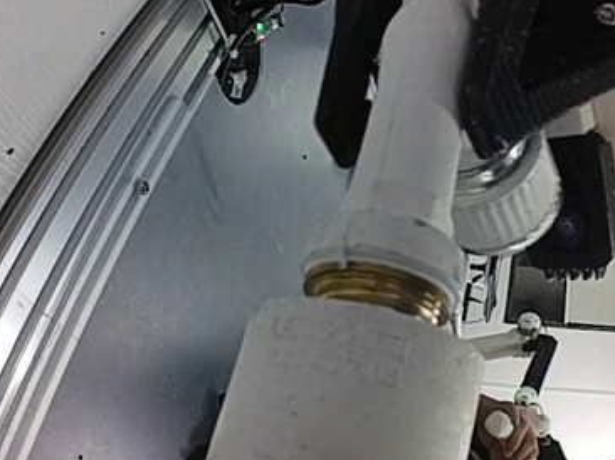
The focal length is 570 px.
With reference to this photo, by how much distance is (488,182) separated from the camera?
5.22 inches

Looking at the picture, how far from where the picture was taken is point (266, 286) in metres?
0.637

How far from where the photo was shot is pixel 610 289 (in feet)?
16.684

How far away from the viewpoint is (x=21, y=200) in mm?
320

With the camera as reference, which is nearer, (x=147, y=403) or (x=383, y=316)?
(x=383, y=316)

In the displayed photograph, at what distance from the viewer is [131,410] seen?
427 millimetres

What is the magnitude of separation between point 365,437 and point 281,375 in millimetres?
14

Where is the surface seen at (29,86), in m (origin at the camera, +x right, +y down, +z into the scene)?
(-0.173, -0.085, 0.318)

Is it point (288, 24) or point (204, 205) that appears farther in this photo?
point (288, 24)

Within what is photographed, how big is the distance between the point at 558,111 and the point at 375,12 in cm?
5.9

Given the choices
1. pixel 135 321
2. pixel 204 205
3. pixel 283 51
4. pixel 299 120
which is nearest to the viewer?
pixel 135 321

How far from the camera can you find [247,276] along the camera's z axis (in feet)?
1.949

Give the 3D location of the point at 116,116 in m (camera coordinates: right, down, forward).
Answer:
(-0.136, -0.078, 0.385)

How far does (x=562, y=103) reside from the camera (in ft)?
0.370

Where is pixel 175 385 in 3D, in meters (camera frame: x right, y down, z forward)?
(-0.116, 0.137, 0.483)

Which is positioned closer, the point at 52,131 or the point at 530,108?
the point at 530,108

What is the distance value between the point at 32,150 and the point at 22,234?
0.053m

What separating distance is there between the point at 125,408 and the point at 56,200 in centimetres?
17.6

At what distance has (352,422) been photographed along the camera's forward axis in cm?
6.9

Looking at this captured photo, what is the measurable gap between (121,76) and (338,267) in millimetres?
353

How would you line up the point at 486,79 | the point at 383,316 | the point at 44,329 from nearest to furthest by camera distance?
the point at 383,316 → the point at 486,79 → the point at 44,329

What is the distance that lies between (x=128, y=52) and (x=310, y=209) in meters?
0.381

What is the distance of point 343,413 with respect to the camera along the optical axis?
69 millimetres
